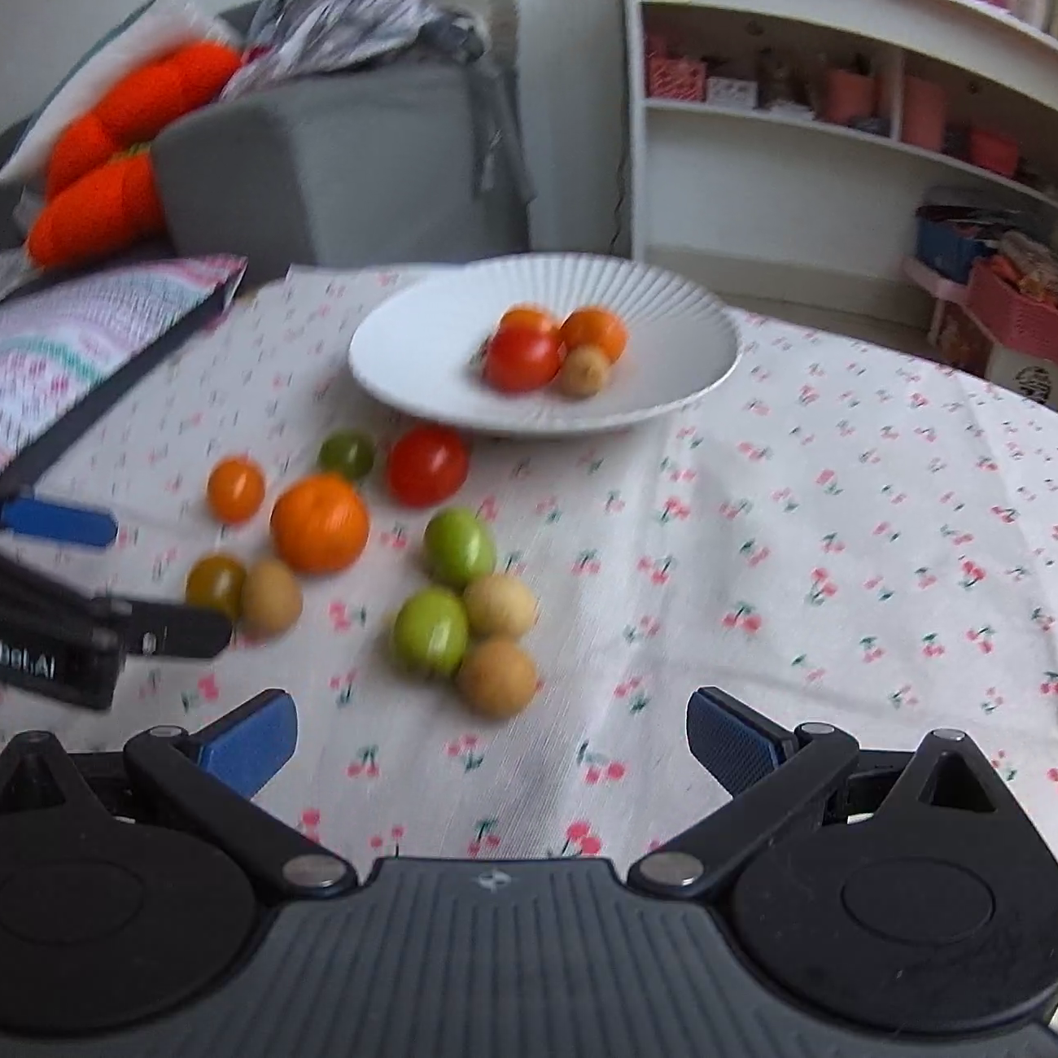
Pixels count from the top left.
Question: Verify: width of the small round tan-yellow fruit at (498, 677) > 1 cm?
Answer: yes

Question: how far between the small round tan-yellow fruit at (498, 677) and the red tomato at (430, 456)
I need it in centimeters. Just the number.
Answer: 11.1

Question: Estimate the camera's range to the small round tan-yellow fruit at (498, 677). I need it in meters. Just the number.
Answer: 0.188

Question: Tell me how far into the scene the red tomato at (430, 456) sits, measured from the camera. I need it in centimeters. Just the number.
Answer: 26.0

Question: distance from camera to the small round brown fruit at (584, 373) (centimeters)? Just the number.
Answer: 29.7

